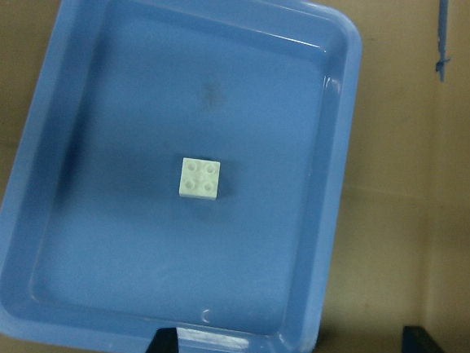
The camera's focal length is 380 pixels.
For alignment with the block, is a rightward move of the end effector required? Return a boolean. -> false
For alignment with the blue tray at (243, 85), is a rightward move of the end effector required? Return a boolean. -> false
gripper pushed 39 centimetres where it points... still short of the block? Return a boolean. -> false
If the gripper moves 15 centimetres in the direction it points, is it still short of the blue tray, or not? Return a boolean. -> true
